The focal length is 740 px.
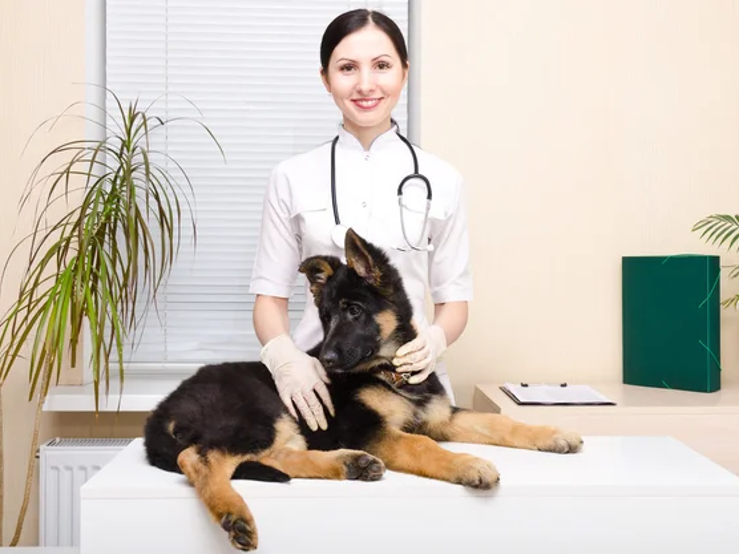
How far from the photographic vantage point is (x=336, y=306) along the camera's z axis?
4.64 feet

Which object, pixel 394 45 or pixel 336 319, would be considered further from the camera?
pixel 394 45

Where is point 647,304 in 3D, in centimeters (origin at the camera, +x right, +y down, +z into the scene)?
(105, 10, 279)

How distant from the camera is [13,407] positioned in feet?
9.77

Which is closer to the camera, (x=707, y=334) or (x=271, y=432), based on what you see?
(x=271, y=432)

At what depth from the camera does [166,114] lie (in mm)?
3069

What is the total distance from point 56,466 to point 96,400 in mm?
384

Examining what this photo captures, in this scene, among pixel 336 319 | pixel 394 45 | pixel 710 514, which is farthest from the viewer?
pixel 394 45

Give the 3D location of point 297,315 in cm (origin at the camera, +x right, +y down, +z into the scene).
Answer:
(-30, 16, 310)

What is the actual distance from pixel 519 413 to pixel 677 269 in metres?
0.83

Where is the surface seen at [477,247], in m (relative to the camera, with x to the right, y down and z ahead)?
(0.43, -0.12, 2.98)

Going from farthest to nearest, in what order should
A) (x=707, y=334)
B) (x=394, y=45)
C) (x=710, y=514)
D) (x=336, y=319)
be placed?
(x=707, y=334) → (x=394, y=45) → (x=336, y=319) → (x=710, y=514)

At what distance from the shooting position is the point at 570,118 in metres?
2.97

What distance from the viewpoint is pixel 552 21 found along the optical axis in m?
2.97

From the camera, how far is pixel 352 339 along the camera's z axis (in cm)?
139

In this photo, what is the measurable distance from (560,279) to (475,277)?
345mm

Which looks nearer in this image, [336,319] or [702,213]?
[336,319]

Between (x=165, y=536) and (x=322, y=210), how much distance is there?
89 cm

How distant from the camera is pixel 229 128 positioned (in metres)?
3.08

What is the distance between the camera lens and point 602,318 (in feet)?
9.85

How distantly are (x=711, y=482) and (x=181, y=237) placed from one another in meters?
2.36

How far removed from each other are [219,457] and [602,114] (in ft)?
7.54

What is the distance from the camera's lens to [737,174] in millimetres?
2993
